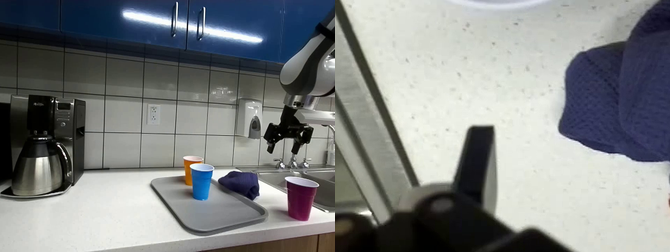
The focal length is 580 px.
Operator: Which of point <562, 190> and point <541, 60> is the camera farther from?
Robot: point <562, 190>
Operator: From the camera, how far is point <362, 205>?
Robot: 66.4 centimeters
Operator: How far away does point <579, 234> sit from the point where this was shot?
Robot: 52.0 centimeters
Operator: Which sits closer to the camera, point <579, 121> or point <536, 164>, in this frame?
Robot: point <579, 121>
Operator: Let me check the distance from point <562, 190> to point <470, 163>.
Robot: 35.1 centimeters
Operator: Is distance camera to point <470, 163> smaller than 30 centimeters? True or false?
Robot: true
